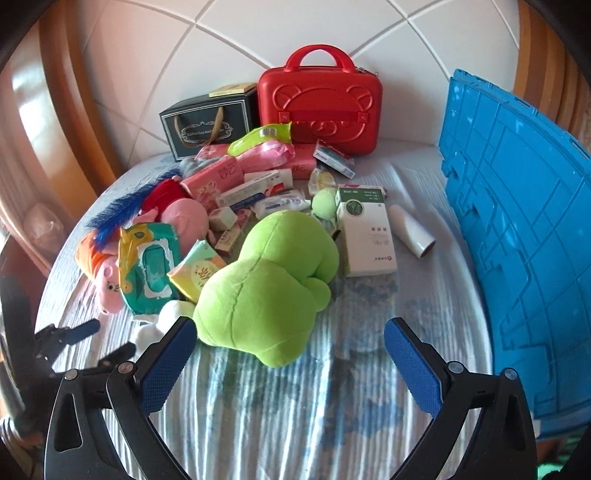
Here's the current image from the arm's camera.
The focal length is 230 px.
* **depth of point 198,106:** 46.2 centimeters
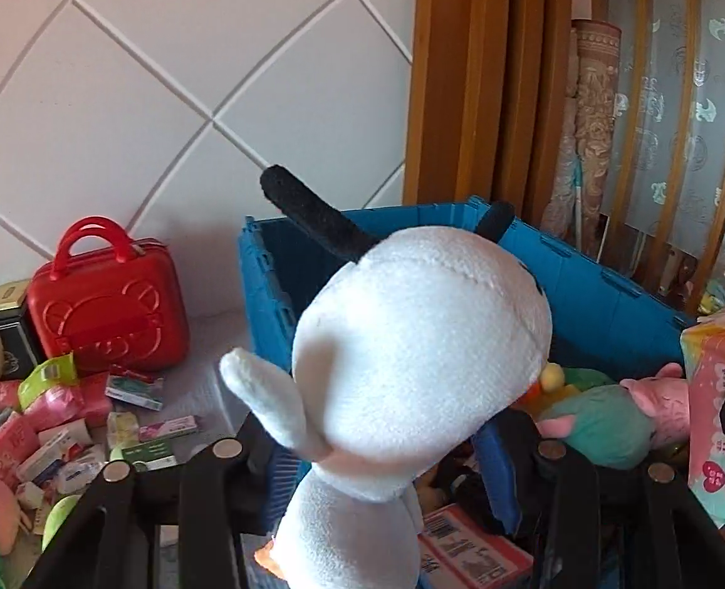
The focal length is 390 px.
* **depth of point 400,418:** 7.6 centimeters
